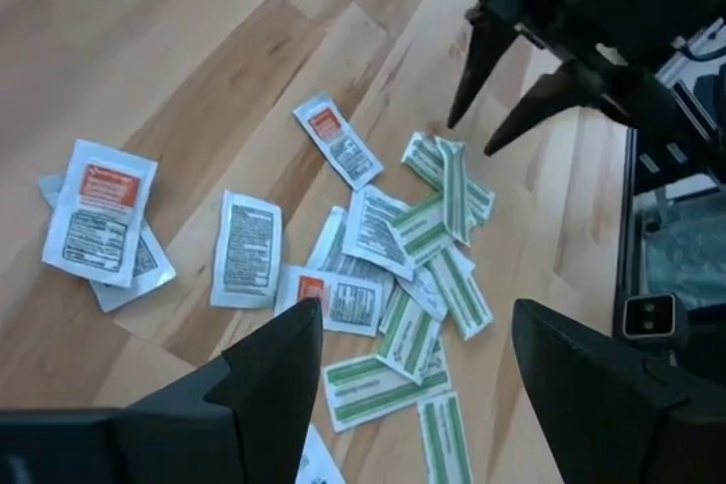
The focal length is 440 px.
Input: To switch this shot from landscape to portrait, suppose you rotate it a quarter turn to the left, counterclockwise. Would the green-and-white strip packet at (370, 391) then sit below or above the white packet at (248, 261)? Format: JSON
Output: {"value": "above"}
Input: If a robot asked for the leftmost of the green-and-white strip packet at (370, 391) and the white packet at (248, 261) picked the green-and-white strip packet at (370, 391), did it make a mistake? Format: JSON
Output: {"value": "yes"}
